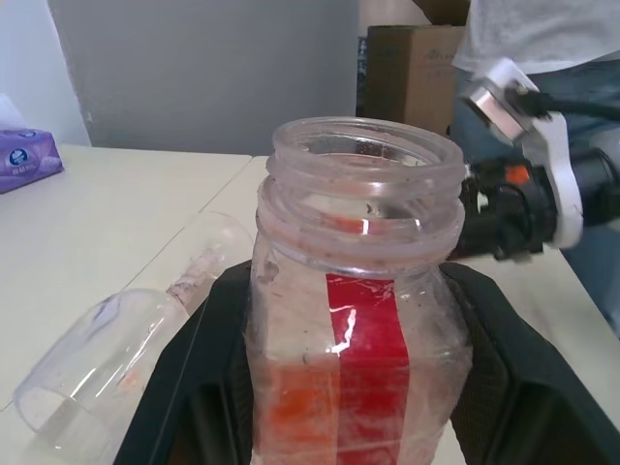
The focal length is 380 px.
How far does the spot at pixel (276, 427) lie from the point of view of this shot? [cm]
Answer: About 6.8 cm
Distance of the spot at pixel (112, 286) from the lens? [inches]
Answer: About 13.5 in
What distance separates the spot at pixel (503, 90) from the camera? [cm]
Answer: About 20.0 cm
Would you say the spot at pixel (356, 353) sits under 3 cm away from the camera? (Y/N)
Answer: N
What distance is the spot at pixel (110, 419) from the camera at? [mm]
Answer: About 225 mm
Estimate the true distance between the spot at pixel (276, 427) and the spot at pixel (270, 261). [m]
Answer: About 0.030 m
